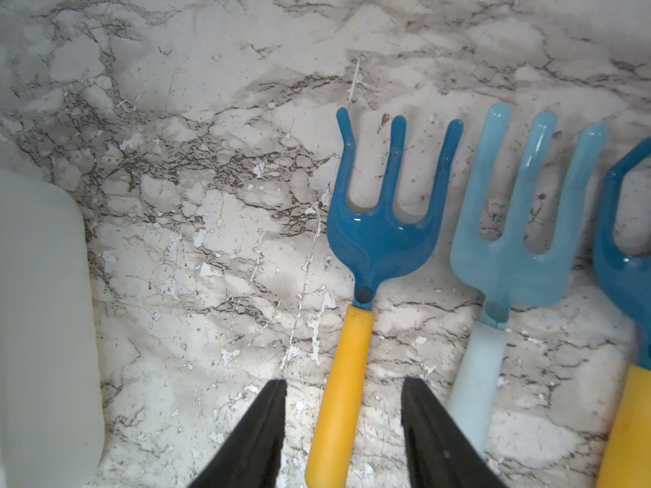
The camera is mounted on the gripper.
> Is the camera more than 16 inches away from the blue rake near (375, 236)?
No
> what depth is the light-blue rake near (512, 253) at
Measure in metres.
Estimated at 0.154 metres.
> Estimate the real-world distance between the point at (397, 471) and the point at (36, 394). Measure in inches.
Just about 8.8 inches.
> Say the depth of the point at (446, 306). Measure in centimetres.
16.8 centimetres or so.
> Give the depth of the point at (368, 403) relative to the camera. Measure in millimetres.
175 millimetres.
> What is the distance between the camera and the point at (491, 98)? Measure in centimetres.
Depth: 16.9 centimetres.
